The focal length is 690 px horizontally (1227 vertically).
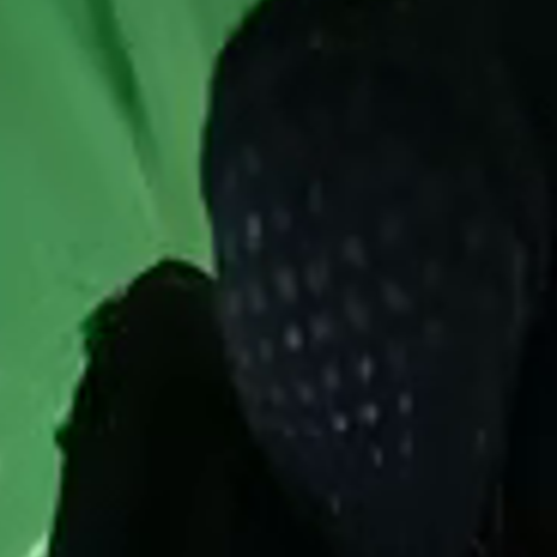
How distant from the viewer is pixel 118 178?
52.61 inches

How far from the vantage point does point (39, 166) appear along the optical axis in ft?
4.082

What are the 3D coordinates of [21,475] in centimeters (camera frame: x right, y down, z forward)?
(-40.3, 18.1, 120.2)

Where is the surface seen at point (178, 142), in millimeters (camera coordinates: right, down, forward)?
(-181, -145, 1386)

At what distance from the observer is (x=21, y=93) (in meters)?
1.227

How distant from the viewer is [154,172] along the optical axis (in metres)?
1.410

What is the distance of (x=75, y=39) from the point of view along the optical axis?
1.291 m

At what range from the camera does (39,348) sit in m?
1.232

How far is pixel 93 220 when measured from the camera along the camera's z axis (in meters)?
1.304

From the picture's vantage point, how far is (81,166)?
1.292 m

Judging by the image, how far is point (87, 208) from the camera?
51.15 inches
